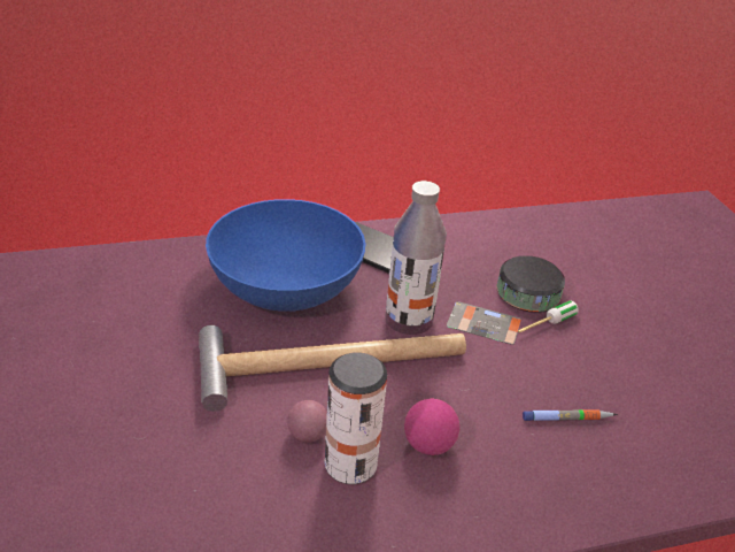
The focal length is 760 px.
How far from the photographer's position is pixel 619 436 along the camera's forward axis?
82.7 cm

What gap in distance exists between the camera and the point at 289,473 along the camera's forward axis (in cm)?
75.9

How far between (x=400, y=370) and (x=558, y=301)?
0.250 m

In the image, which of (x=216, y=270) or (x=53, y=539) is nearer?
(x=53, y=539)

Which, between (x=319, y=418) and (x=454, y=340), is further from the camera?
(x=454, y=340)

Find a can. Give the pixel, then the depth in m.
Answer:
(531, 283), 0.978 m

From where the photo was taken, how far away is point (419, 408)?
769 millimetres

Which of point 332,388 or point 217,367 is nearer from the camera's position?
point 332,388

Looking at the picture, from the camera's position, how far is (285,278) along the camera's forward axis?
100.2 cm

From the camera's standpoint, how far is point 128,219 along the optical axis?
241.0 cm

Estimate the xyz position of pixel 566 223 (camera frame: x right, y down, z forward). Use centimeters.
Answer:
(30.4, -8.0, 116.4)

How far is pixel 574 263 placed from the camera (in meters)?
1.080

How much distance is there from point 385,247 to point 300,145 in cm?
188.5

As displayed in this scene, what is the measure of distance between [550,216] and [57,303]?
71.5 cm

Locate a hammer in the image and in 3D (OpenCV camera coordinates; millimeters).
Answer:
(303, 358), at (-72, 92, 860)

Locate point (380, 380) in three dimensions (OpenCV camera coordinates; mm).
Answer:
(12, 93, 683)

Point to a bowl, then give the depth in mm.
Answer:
[285,253], 1037 mm

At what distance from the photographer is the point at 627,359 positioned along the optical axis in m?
0.927

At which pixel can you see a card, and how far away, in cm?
(484, 322), 96.3 cm

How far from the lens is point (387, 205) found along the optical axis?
8.458 ft

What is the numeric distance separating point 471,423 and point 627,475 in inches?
6.56
